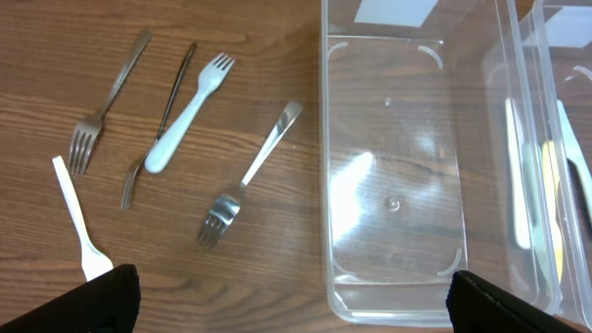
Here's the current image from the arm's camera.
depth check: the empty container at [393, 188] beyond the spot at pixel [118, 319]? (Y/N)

Y

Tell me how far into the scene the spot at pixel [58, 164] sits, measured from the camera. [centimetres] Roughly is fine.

33 cm

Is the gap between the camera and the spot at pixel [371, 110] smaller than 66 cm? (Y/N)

Y

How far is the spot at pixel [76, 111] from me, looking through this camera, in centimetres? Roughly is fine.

35 cm

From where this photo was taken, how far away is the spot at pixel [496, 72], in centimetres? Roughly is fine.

32 cm

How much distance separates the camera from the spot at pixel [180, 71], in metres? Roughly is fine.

0.36 m

